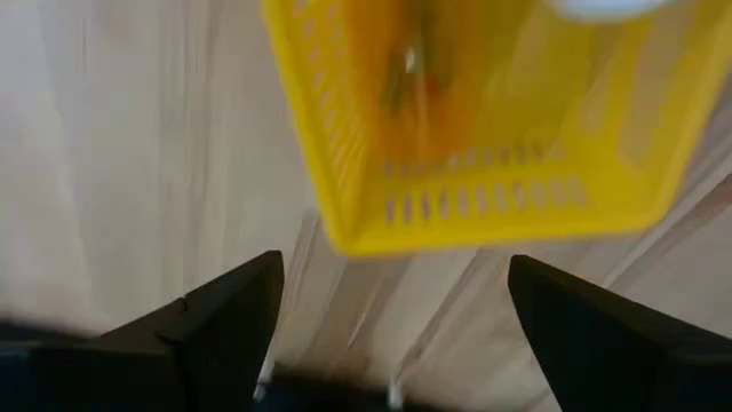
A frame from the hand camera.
Q1. Where do I need to move, side to side and up and down, to be pointing at the yellow basket at (578, 126) in inches?
A1. 3.0 in right, 1.4 in up

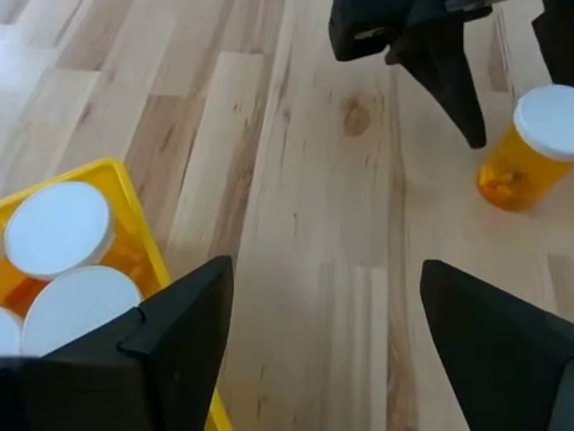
Q2. Where do I need to move, side to side and up and down, to be pointing at the white cap at (563, 121) in inches?
A2. 4.9 in right, 1.1 in up

